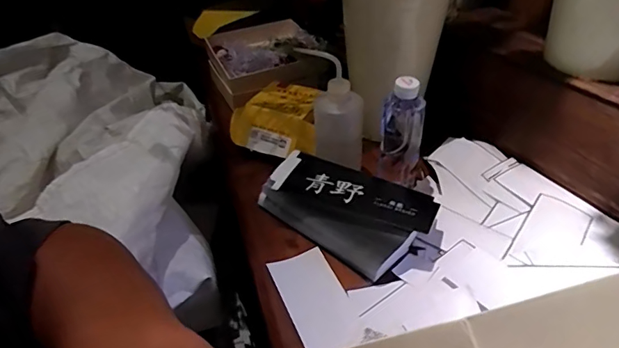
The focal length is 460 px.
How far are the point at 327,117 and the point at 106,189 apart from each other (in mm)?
299

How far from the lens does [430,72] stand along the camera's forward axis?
743 millimetres

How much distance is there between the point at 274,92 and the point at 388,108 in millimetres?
237

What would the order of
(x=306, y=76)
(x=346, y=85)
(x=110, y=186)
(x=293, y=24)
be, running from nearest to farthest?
(x=110, y=186) < (x=346, y=85) < (x=306, y=76) < (x=293, y=24)

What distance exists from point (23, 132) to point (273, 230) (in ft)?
1.29

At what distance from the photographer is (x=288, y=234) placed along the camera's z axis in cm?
64.5

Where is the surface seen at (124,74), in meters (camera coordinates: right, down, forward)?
(-0.315, -0.169, 0.783)

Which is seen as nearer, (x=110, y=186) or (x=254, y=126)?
(x=110, y=186)

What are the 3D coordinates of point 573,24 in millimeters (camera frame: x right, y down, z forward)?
(343, -195, 597)

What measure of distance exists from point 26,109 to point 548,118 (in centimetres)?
78.4

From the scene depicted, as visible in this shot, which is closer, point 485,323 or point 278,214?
point 485,323

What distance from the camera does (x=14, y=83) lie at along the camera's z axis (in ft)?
2.41

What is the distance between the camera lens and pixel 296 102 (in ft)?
2.52

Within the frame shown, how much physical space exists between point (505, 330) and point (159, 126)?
543 mm

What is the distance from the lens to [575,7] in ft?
1.92

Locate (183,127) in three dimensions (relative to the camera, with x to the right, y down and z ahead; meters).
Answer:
(-0.174, -0.065, 0.638)

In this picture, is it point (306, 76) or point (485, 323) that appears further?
point (306, 76)

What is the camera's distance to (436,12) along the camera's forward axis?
66.8cm

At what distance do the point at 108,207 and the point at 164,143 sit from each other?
4.25 inches

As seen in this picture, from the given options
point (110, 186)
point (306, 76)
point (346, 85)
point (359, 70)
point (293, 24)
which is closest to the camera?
point (110, 186)

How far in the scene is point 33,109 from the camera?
2.282 ft

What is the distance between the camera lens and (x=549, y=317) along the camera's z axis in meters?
0.18

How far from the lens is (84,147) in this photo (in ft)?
2.07
